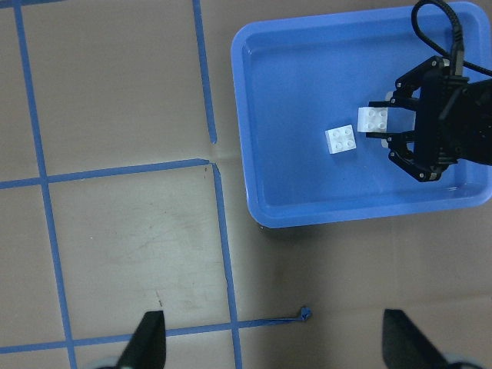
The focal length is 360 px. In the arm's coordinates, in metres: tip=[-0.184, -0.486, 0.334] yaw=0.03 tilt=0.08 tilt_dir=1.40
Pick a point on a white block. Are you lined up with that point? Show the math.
White block: pixel (340, 138)
Going straight down, the gripper lands at: (256, 220)
Error right in the image ≈ 0.114 m
Error up in the image ≈ 0.106 m
Image right, in the arm's axes = (cos(yaw), sin(yaw)) = (cos(0.03), sin(0.03)) = (1.000, 0.030)
Image up, in the arm's axes = (-sin(yaw), cos(yaw)) = (-0.030, 1.000)
Move = error right × image right + error up × image up = 0.114 × (1.000, 0.030) + 0.106 × (-0.030, 1.000) = (0.111, 0.109) m
New position = tip + move = (-0.184, -0.486) + (0.111, 0.109) = (-0.073, -0.377) m
Length of the move = √(0.111² + 0.109²) = 0.156 m
Lined up (within 0.02 m)? 0.156 ≥ 0.02, so no
